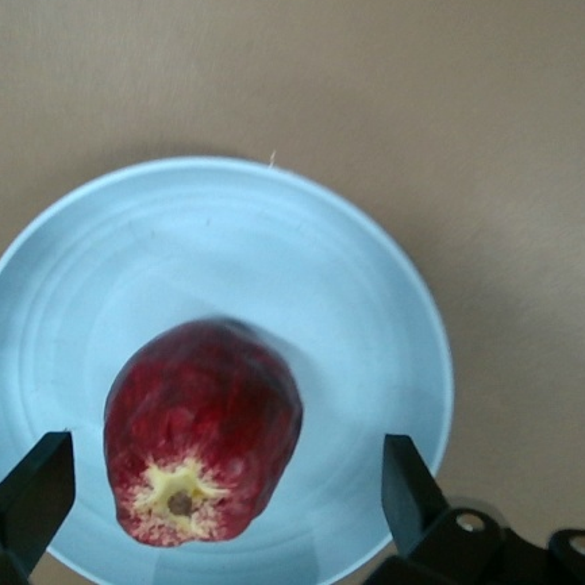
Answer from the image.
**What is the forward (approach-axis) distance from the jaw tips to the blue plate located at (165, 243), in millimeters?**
The blue plate located at (165, 243) lies ahead of the gripper tips, along the gripper axis, by 62 mm.

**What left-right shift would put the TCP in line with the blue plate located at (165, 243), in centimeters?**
Lining my fingers up with the blue plate located at (165, 243) takes a sideways move of 3.0 cm left.

